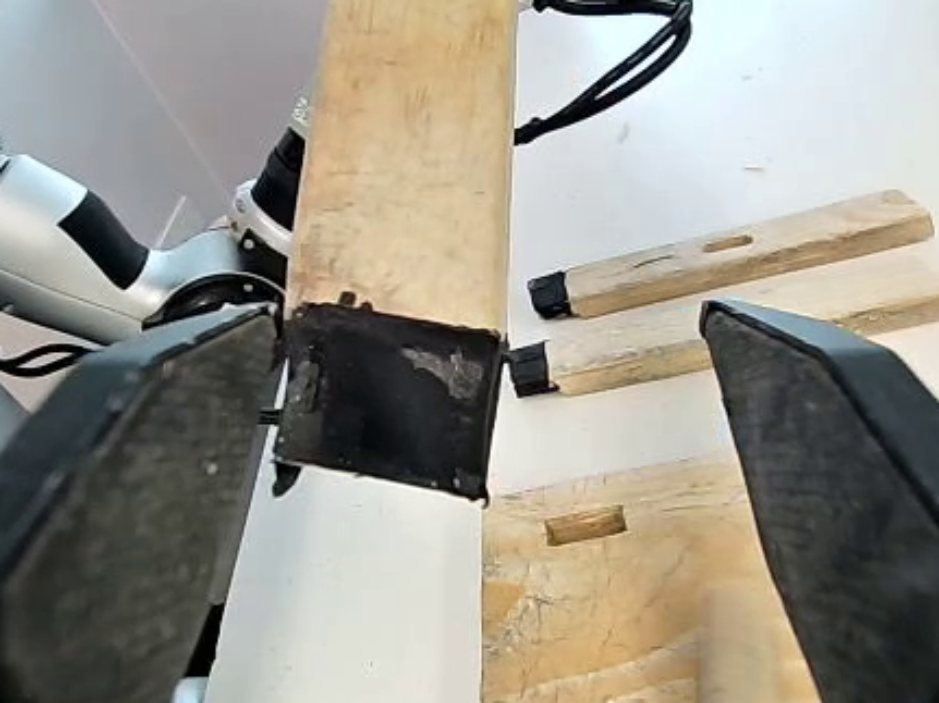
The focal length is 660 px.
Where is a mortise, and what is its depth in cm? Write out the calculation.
Position in the image: (589, 525)
Edges: (548, 533), (625, 518)
Size in the image = √((625 − 548)² + (533 − 518)²) = 78 px
Real size ≈ 3.7 cm
Depth = focal length × real size / size in the image = 660 × 3.7 / 78 = 31.3 cm
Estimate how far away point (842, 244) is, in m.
0.407
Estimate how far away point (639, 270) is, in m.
0.438
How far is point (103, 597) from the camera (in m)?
0.061
